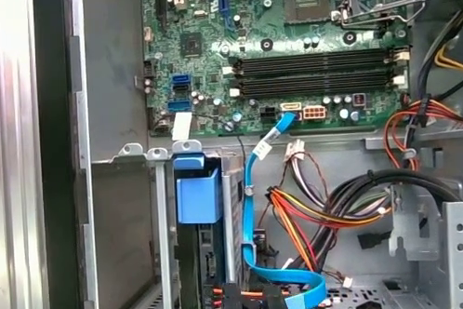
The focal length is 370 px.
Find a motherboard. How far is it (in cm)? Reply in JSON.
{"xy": [269, 22], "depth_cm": 34.0}
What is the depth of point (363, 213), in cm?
32.0
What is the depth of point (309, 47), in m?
0.335
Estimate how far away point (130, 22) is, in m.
0.338
